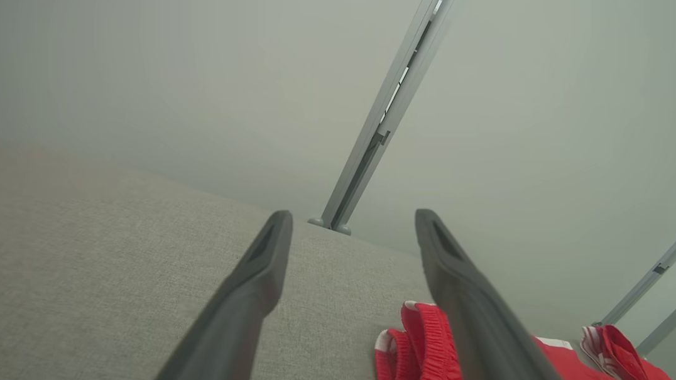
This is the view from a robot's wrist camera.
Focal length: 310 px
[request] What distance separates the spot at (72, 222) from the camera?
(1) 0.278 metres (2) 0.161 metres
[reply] (1)
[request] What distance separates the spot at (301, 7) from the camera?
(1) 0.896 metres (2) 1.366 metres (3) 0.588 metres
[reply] (3)
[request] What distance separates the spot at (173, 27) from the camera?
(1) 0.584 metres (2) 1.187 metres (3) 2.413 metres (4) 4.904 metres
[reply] (1)
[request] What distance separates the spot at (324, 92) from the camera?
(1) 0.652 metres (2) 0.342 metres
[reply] (1)
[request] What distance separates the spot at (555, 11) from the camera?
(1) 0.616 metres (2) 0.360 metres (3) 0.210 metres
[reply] (1)
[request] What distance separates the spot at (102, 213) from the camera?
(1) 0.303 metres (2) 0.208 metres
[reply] (1)
